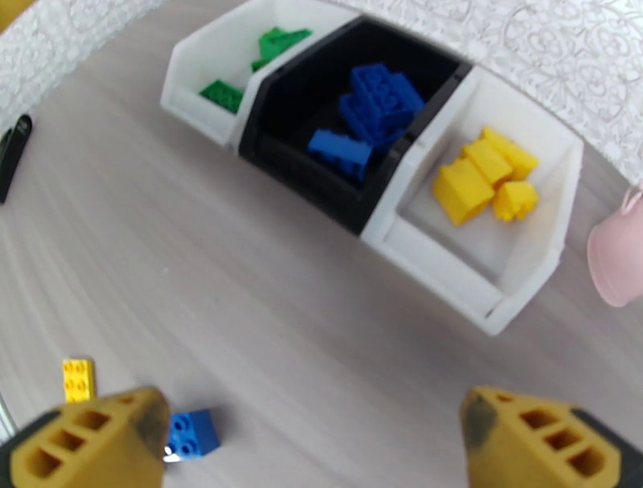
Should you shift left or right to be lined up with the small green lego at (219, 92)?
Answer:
left
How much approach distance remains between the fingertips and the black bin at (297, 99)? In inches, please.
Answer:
9.5 inches
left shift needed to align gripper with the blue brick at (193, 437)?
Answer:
yep
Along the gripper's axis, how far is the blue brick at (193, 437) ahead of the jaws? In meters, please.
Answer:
0.042 meters
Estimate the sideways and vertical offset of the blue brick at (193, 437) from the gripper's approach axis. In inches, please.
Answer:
left by 3.2 inches and down by 4.0 inches
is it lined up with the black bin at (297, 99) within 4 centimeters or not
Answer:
nope
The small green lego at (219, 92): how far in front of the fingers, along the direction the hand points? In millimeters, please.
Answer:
278 millimeters
